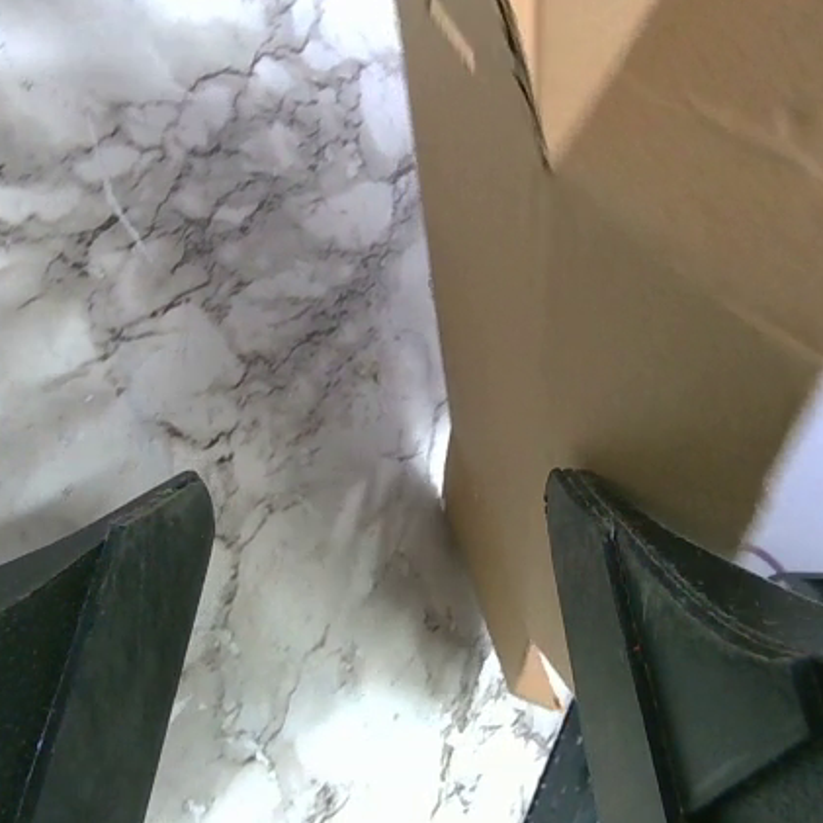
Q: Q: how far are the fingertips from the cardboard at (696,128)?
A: 8.4 centimeters.
